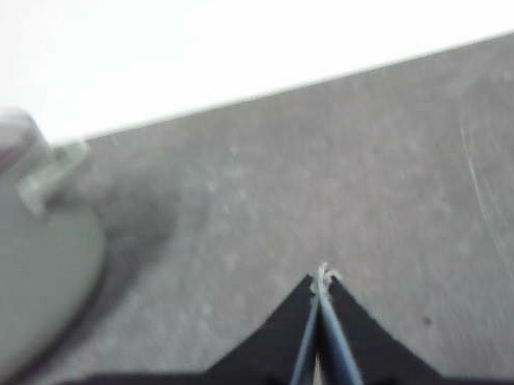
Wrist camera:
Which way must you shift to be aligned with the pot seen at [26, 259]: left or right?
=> Left
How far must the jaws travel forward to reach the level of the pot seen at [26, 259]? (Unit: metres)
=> Around 0.177 m
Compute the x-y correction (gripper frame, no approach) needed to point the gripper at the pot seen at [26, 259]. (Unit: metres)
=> 0.206 m to the left and 0.090 m down
